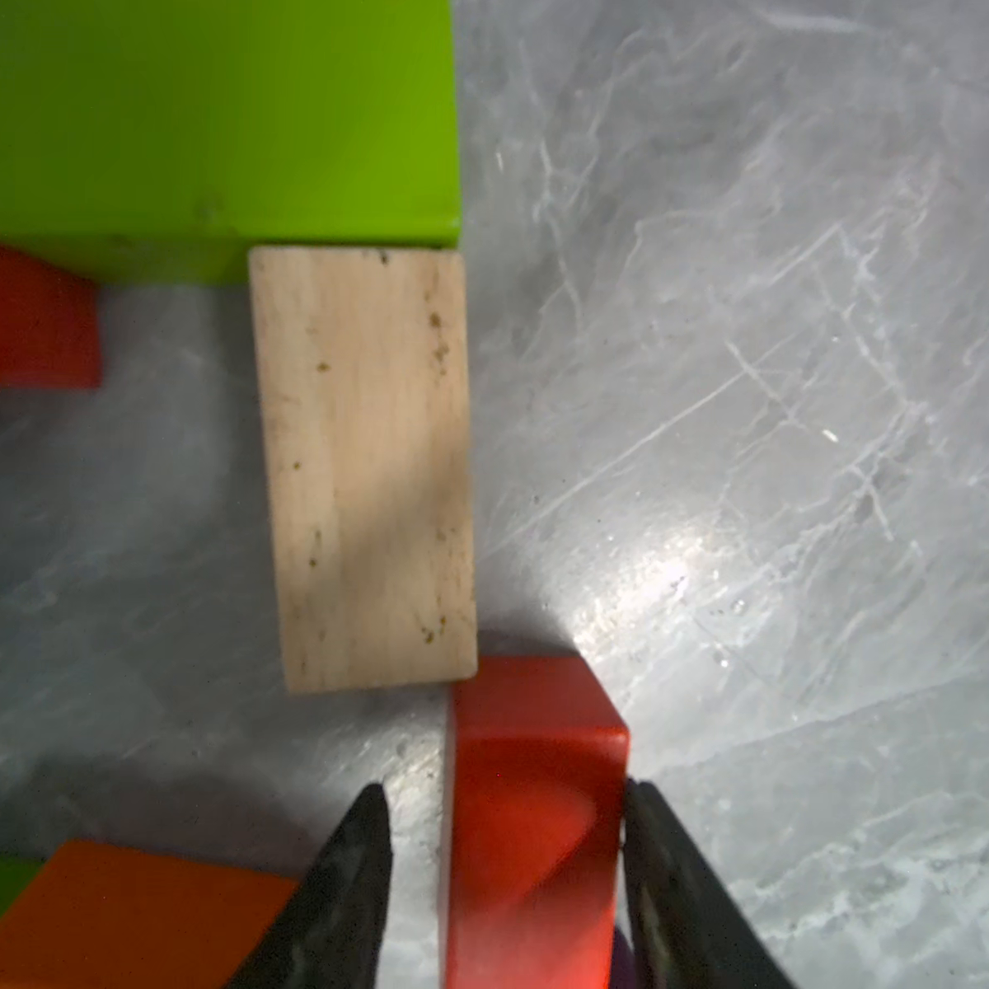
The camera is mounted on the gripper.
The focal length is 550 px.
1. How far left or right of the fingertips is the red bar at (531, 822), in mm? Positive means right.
1
